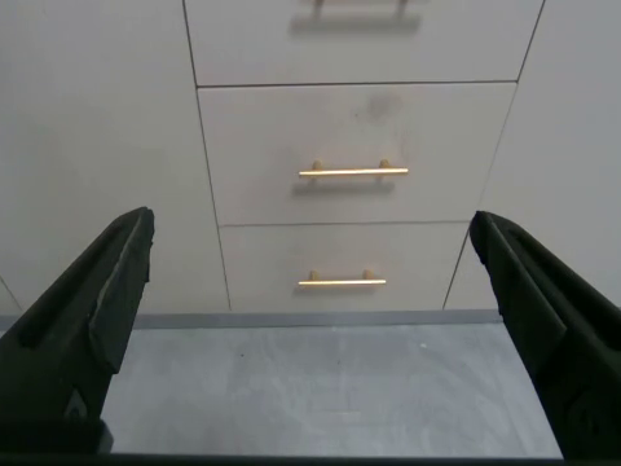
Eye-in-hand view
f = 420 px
Which lies at a shorter distance from the camera: the point at (334, 48) or the point at (252, 224)?
A) the point at (252, 224)
B) the point at (334, 48)
B) the point at (334, 48)
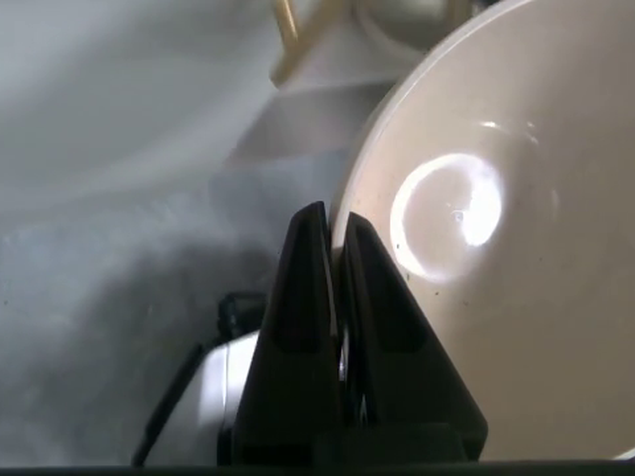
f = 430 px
Which lies at a shorter distance from the camera: the point at (176, 39) or the point at (41, 333)?
A) the point at (41, 333)
B) the point at (176, 39)
B) the point at (176, 39)
